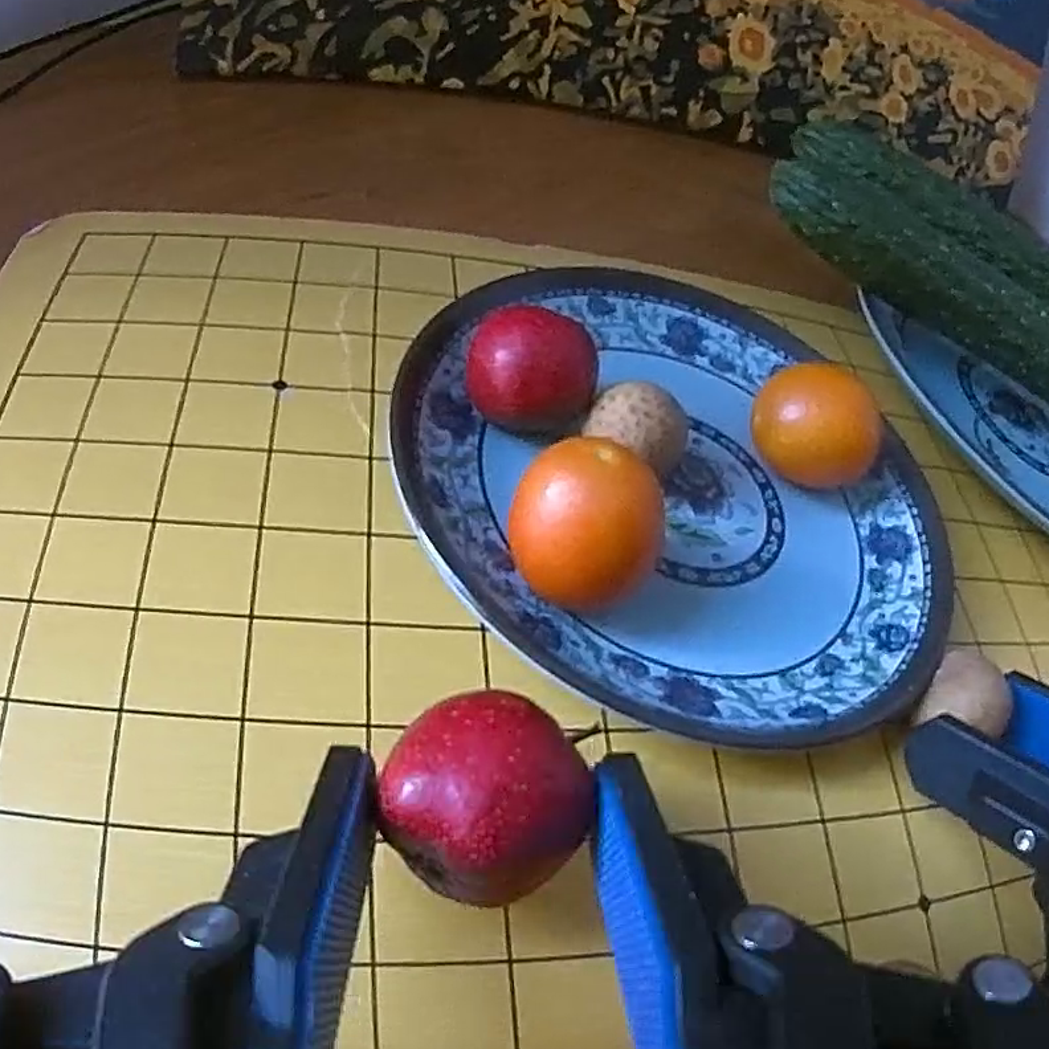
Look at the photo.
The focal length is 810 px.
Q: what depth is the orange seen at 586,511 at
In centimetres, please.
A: 14.7
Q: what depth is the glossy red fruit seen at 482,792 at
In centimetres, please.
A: 10.4
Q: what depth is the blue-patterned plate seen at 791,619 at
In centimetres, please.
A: 18.1
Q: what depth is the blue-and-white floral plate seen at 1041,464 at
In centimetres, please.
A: 24.9
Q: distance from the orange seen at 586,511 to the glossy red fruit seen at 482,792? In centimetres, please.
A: 6.2
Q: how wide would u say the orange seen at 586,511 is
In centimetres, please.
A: 3.0
